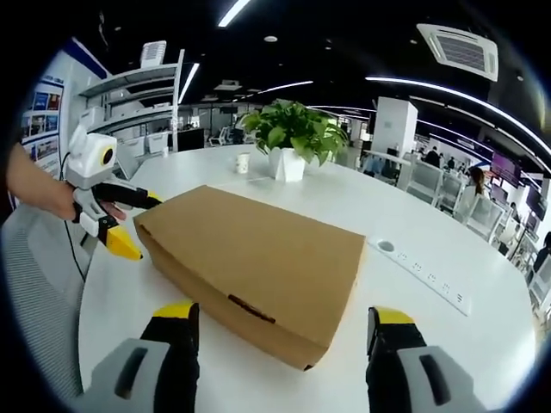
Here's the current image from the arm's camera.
### How far away does the surface at [298, 218] sit from the point where this was shot? Measure in m. Tell me briefly.
The depth is 0.234 m.

### Quick one: depth of the surface at [336, 268]? Measure in m. Tell me briefly.
About 0.160 m from the camera.

### Which is at a greater distance from the camera, the surface at [384, 132] or the surface at [244, 106]? Tell me briefly.
It's the surface at [244, 106].

### The surface at [432, 280] is how far from the camera? Measure in m. Tell me briefly.
It's roughly 0.258 m from the lens.

### I want to know how far the surface at [408, 151] is from the camera. Measure in m. Tell me briefly.
The camera is 3.623 m from the surface at [408, 151].

### Estimate how far from the lens the surface at [204, 359] is. Measure in m. Tell me briefly.
Close to 0.140 m.

